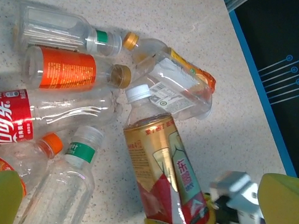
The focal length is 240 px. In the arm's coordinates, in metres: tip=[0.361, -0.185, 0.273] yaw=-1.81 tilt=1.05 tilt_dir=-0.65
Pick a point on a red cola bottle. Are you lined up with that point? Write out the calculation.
Red cola bottle: pixel (7, 122)
Where the gripper would land if it went straight down: (18, 200)
Offset right in the picture ≈ -0.036 m
Offset up in the picture ≈ 0.073 m
Picture right, in the arm's axes = (cos(yaw), sin(yaw)) = (cos(-1.81), sin(-1.81)) = (-0.237, -0.972)
Picture up, in the arm's axes = (-sin(yaw), cos(yaw)) = (0.972, -0.237)
Move = offset right × picture right + offset up × picture up = -0.036 × (-0.237, -0.972) + 0.073 × (0.972, -0.237) = (0.079, 0.018) m
Goal = tip + move = (0.361, -0.185) + (0.079, 0.018) = (0.440, -0.167) m
Length of the move = √(0.079² + 0.018²) = 0.081 m
Lined up (within 0.02 m)? 0.081 ≥ 0.02, so no
